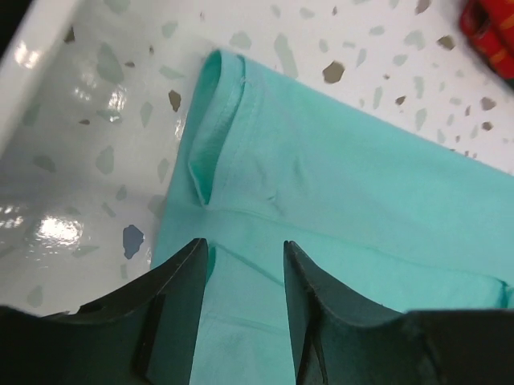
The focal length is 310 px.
Query: If this image were split down the middle into two tiles, which tile would hold the part of the mint fabric at [404, 218], right or left?
a) right
b) left
Result: a
Query: If the red patterned cloth at [486, 19] were pushed directly toward the centre of the photo, which way would it move in the image, left or right?
a) right
b) left
Result: b
